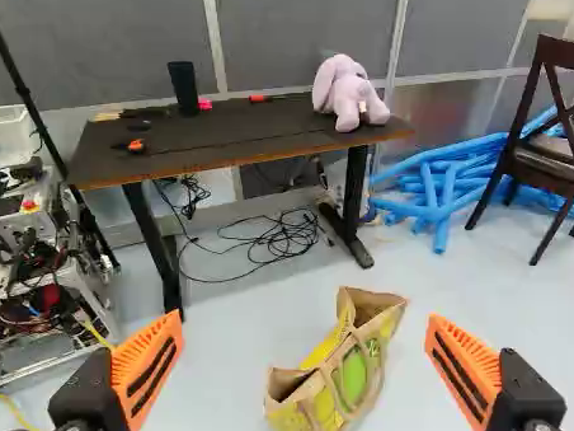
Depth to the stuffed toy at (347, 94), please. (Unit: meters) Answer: 1.040m
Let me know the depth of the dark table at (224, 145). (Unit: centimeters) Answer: 96.7cm
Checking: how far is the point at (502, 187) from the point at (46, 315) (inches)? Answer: 91.8in
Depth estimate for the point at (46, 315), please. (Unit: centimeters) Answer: 98.2cm
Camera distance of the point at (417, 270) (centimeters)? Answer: 137.9cm
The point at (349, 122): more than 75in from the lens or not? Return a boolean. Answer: false
